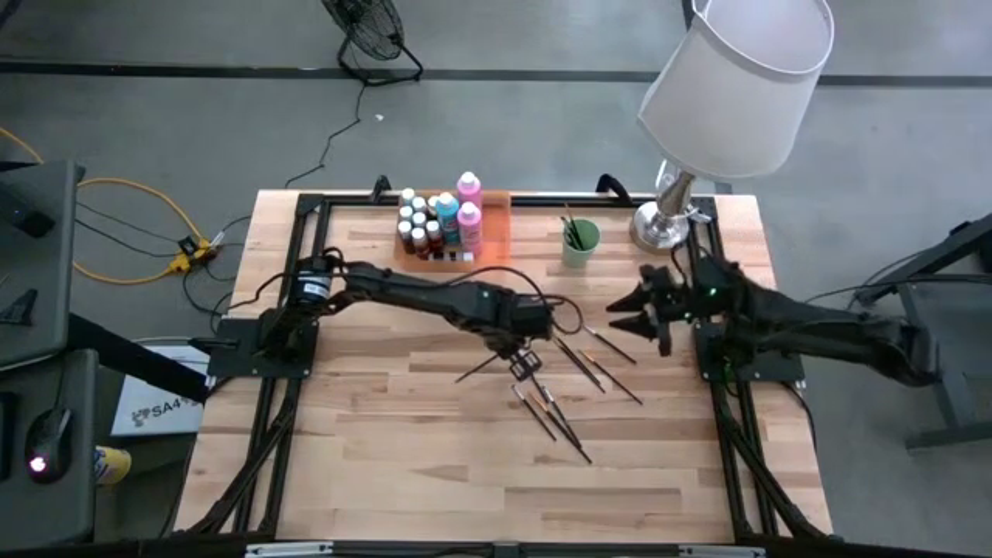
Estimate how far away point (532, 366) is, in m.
0.888
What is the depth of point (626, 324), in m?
0.887
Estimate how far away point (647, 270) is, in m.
0.934
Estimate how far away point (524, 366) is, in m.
0.892
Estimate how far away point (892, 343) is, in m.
0.747
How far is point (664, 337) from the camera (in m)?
0.814
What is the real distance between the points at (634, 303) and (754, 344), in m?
0.225
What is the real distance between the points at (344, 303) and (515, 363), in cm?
33.6
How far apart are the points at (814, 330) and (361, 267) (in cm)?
72.3
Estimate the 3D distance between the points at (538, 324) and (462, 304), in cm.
13.4
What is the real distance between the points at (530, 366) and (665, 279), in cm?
27.8
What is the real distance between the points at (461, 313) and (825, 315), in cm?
58.5
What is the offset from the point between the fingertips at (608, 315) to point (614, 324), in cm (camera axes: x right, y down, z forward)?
0.7, 1.6, -1.9
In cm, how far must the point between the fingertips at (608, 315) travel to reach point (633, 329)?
5.2
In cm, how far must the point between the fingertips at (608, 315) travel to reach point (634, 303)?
5.6
